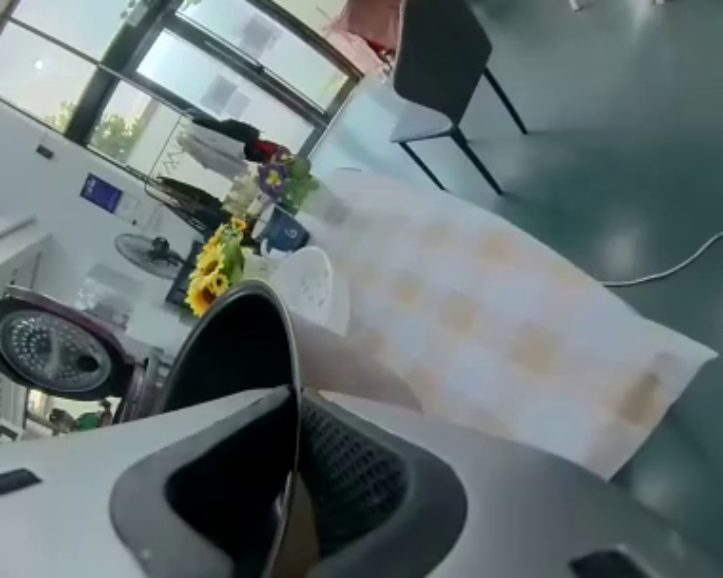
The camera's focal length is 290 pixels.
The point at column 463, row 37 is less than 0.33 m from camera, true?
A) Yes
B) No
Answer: B
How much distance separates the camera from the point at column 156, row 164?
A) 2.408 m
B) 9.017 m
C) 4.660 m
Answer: A
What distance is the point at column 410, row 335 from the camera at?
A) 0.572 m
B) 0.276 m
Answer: B
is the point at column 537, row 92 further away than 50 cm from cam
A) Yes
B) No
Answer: A
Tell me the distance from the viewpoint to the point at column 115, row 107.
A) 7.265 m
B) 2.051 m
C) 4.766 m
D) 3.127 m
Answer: B
